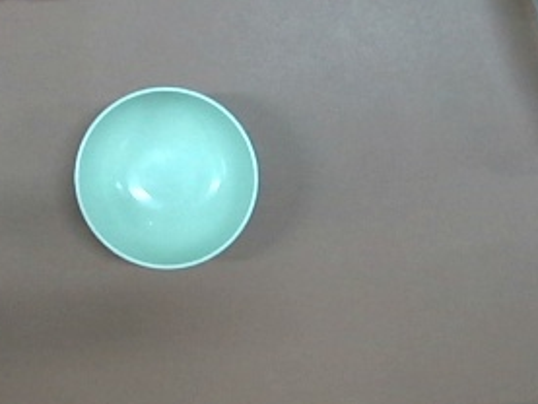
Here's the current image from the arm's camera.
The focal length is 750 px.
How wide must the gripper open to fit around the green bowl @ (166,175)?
141 mm
